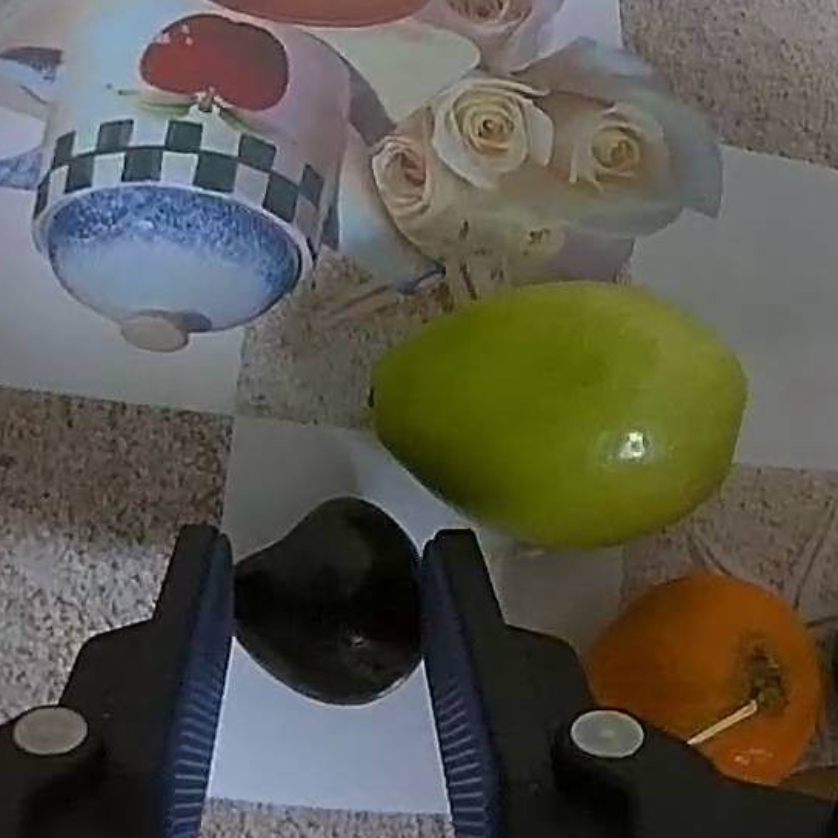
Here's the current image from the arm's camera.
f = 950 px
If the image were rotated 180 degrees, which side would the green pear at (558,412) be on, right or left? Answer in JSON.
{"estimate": "left"}

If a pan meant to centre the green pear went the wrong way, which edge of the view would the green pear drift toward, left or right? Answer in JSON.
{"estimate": "right"}

